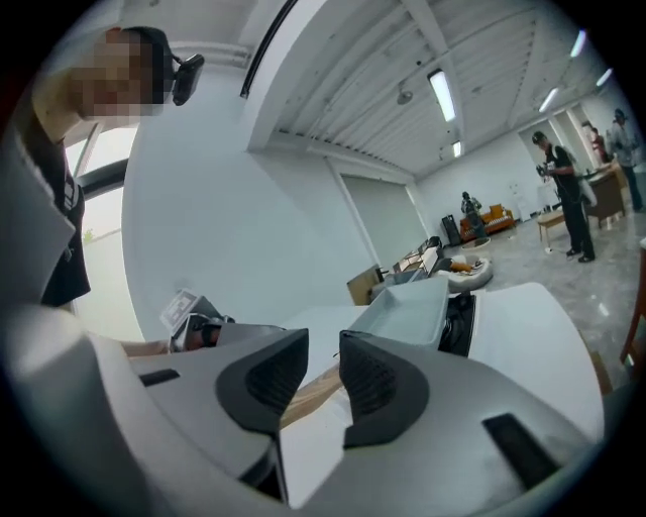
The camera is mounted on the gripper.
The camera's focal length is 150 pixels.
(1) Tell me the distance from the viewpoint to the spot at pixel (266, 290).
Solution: about 111.7 centimeters
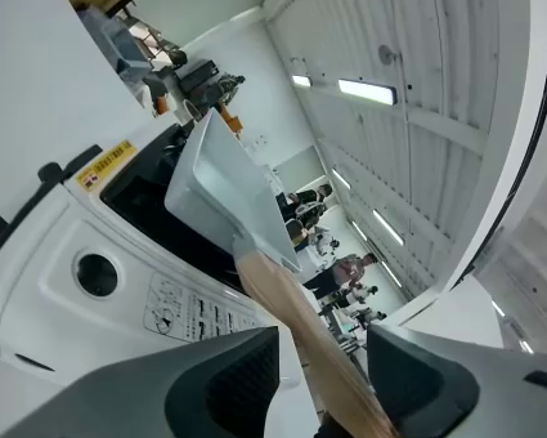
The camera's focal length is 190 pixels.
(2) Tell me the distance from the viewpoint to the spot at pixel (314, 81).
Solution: about 414.2 centimeters
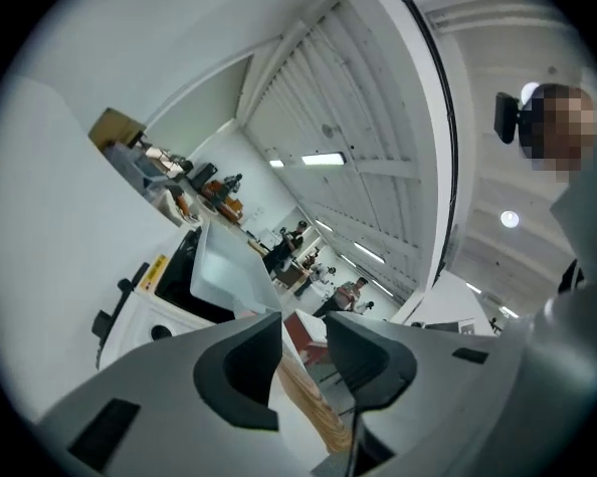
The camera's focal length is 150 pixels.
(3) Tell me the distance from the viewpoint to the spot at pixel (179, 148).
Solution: about 267.1 centimeters
